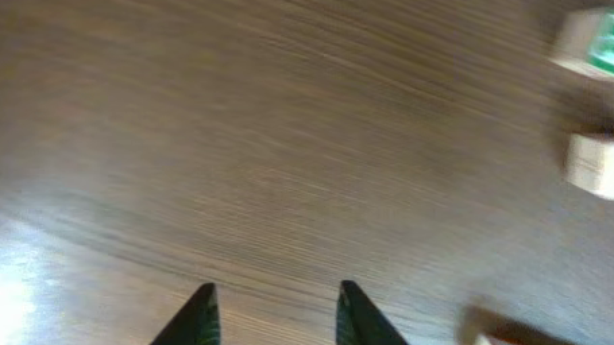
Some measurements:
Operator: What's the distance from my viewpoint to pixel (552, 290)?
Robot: 30.3cm
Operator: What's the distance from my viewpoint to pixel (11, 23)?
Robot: 25.3cm
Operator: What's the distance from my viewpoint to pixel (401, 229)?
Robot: 29.1cm
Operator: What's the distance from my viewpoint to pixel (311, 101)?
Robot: 26.9cm
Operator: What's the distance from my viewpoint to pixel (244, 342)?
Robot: 31.2cm
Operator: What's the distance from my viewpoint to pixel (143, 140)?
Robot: 27.4cm
